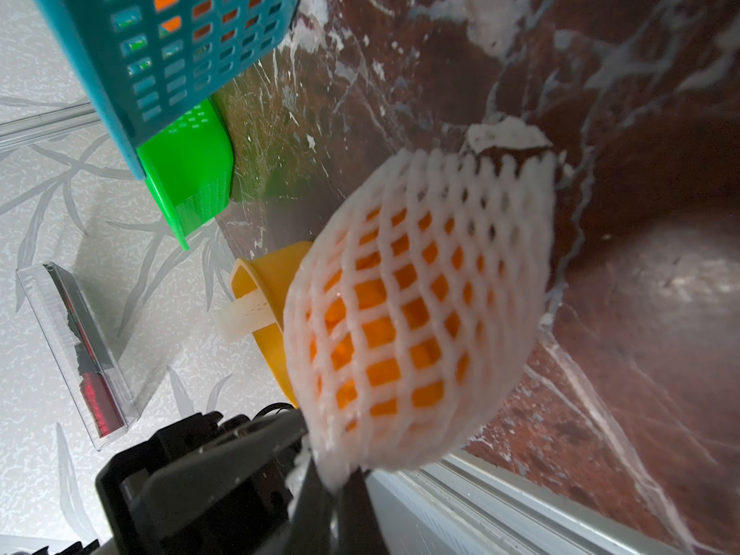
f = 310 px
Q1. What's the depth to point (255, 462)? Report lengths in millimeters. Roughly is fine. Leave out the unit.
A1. 113

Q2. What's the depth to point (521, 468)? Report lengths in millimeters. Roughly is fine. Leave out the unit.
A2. 177

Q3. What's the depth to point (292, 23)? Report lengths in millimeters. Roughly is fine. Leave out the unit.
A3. 165

